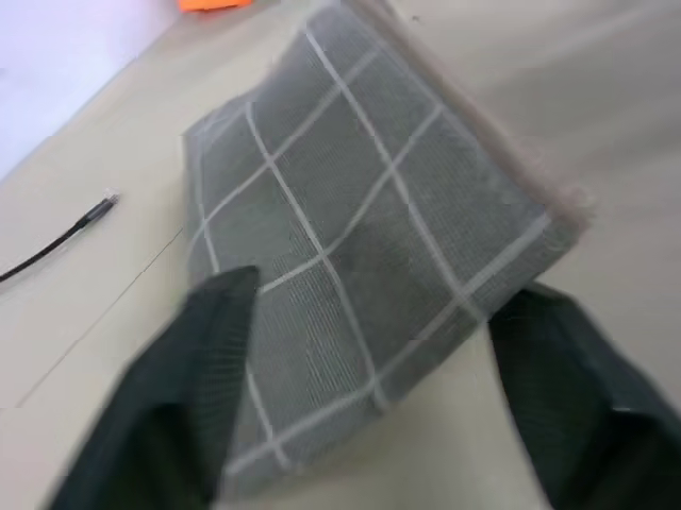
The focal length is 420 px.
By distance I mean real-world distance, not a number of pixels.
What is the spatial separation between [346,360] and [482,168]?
61 mm

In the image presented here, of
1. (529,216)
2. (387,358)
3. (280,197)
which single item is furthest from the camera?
(280,197)

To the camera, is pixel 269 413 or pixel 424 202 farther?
pixel 269 413

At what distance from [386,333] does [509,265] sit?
0.04 meters

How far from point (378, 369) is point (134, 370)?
2.32 inches

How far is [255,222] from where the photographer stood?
17.0 centimetres

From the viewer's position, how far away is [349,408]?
0.369 ft

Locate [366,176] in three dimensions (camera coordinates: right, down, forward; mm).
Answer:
(7, -22, 116)

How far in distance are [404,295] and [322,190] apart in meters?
0.06

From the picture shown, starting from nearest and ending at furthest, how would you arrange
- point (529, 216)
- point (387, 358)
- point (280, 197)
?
1. point (529, 216)
2. point (387, 358)
3. point (280, 197)

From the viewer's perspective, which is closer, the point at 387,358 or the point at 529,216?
the point at 529,216

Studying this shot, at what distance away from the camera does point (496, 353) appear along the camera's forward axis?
84mm

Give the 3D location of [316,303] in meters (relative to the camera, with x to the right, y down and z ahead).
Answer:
(-0.007, 0.015, 0.129)

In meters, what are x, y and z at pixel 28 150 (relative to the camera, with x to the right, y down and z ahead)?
(-0.378, -0.128, 0.502)

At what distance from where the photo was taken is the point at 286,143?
166mm

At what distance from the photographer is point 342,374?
0.11 m

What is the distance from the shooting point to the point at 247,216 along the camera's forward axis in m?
0.18

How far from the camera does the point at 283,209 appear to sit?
0.16 metres

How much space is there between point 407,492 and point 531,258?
0.07 m

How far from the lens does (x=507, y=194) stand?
0.08 meters

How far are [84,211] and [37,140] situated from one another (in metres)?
0.28

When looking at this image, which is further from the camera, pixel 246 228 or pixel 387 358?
pixel 246 228

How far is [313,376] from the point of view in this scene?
12.1 centimetres
